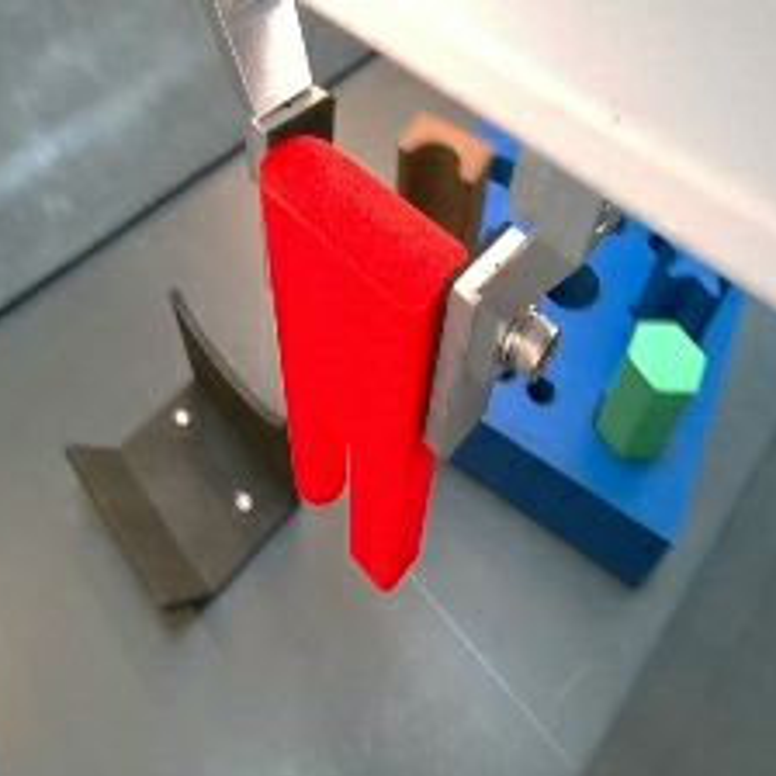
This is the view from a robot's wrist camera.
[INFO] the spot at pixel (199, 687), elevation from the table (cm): 0
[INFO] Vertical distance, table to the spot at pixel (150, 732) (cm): 0
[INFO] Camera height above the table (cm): 33
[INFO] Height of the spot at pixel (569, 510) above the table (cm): 3
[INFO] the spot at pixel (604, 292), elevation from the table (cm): 5
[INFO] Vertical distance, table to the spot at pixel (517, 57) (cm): 29
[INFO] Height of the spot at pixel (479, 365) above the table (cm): 24
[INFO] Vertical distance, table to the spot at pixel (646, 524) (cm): 5
